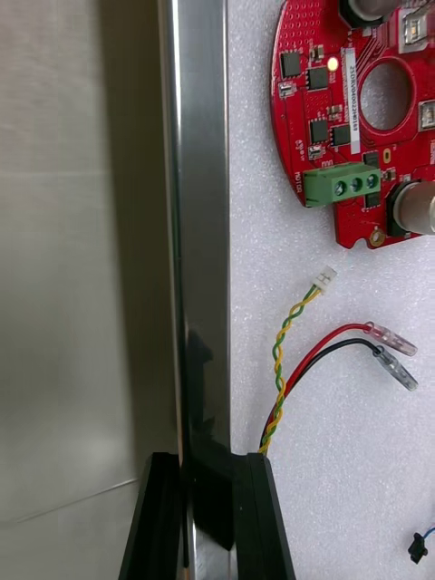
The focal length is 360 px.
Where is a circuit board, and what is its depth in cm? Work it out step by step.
Position in the image: (319, 73)
Edges: (352, 28), (352, 246)
Span in pixels = 246 - 28 = 218 px
Actual span ≈ 7.1 cm
Depth = focal length × actual span / span in pixels = 360 × 7.1 / 218 = 11.7 cm
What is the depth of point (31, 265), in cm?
8.6
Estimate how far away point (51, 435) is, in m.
0.099
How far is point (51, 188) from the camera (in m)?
0.084
